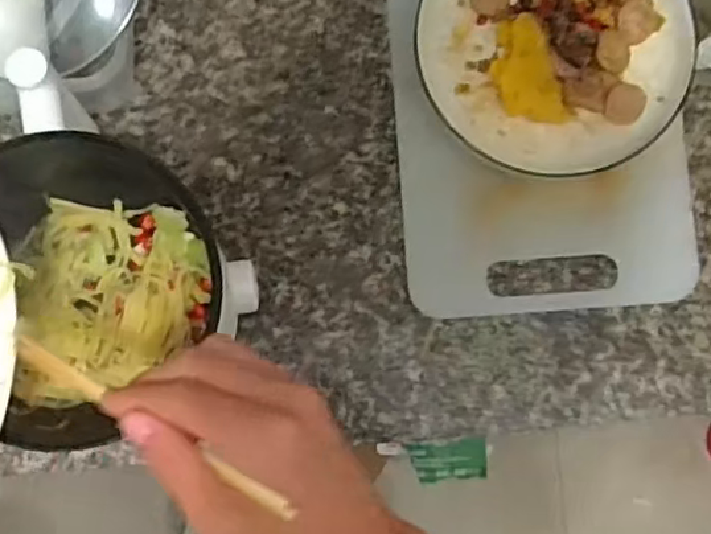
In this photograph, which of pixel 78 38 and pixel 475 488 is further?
pixel 475 488

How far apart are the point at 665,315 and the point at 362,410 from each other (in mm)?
224

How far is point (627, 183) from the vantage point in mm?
574

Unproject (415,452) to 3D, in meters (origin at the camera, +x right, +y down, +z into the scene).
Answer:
(0.086, 0.268, 1.156)

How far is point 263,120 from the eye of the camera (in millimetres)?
582

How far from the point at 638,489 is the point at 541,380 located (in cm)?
109.9

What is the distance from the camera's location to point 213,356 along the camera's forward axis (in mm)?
345

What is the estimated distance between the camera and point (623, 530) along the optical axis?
5.049ft

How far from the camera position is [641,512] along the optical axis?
5.062 feet

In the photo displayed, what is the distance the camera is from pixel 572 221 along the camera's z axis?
0.58 meters

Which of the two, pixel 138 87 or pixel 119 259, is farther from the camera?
pixel 138 87

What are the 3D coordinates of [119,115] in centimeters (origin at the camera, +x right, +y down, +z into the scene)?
(-16.7, -10.6, 57.4)

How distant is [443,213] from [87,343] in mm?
258

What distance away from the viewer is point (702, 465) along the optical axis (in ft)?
4.87

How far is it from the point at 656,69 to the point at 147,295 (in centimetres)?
38.1

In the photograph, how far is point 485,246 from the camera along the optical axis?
578 millimetres

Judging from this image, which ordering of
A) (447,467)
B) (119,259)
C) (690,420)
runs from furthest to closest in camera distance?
(690,420), (447,467), (119,259)

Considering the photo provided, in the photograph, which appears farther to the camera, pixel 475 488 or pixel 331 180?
pixel 475 488

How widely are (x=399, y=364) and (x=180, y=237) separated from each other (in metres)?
0.17

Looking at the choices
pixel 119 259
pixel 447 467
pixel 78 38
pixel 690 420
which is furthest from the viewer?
pixel 690 420

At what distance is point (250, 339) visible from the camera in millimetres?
552

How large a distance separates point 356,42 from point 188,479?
0.38 metres

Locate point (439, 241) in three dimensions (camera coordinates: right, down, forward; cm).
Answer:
(5.9, -1.7, 57.9)
